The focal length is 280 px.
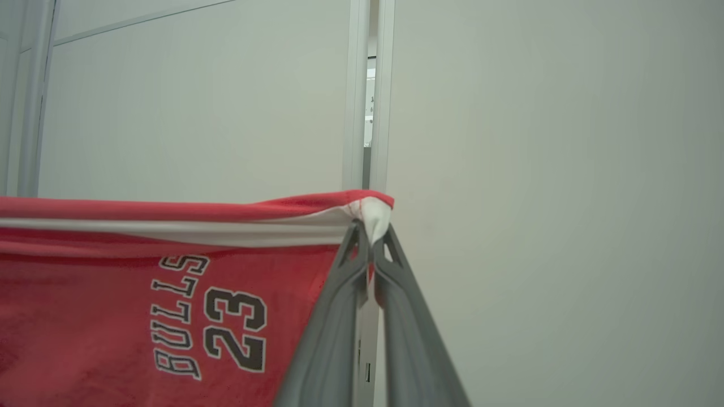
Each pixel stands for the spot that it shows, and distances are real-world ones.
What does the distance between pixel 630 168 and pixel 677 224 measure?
108 millimetres

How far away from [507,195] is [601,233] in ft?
0.494

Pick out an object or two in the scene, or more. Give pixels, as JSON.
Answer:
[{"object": "garment", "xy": [141, 305]}]

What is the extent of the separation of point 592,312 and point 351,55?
617 mm

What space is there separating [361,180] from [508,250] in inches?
11.26

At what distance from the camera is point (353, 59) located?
555 millimetres

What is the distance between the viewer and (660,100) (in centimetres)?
41.4

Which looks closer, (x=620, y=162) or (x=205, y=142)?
(x=620, y=162)

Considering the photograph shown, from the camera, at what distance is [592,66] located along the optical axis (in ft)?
1.462

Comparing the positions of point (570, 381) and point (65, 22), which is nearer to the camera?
point (570, 381)

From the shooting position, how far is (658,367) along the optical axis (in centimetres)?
40.3

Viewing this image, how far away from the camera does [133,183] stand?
0.695m

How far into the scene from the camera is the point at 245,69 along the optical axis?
0.629m

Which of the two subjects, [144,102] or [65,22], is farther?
[65,22]

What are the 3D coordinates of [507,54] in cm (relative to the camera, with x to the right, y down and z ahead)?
(25.3, -25.7, 48.3)

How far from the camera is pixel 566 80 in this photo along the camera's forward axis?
0.456 meters

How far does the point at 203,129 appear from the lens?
65.1 cm

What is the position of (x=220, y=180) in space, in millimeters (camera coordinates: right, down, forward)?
(-320, -48, 628)
